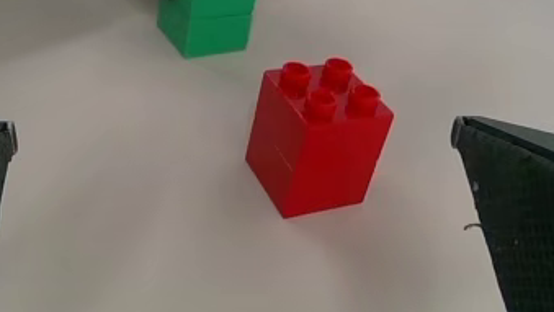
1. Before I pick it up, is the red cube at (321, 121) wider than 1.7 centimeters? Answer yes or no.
yes
